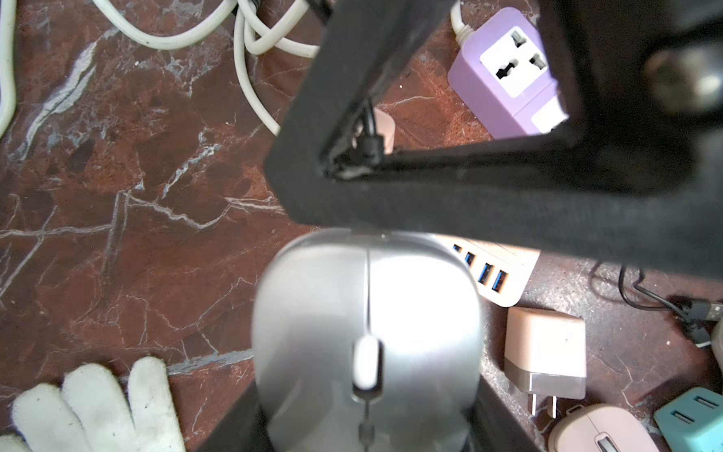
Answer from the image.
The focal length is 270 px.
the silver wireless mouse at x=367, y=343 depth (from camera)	5.8 centimeters.
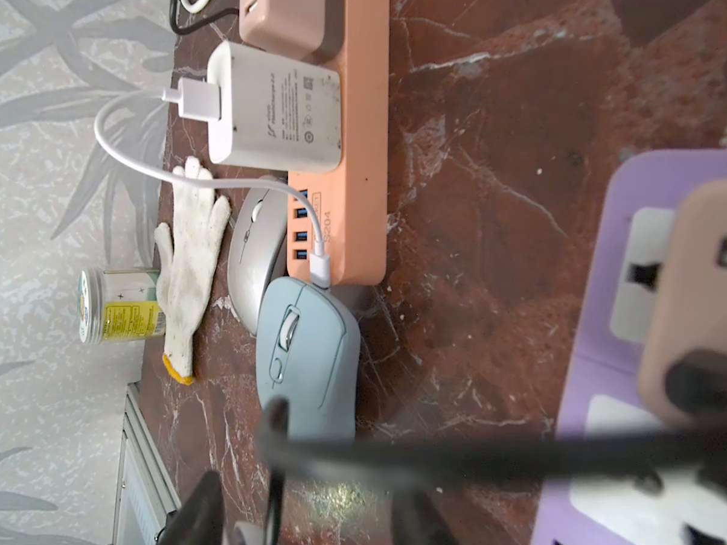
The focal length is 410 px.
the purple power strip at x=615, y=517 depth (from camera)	12.8 centimeters.
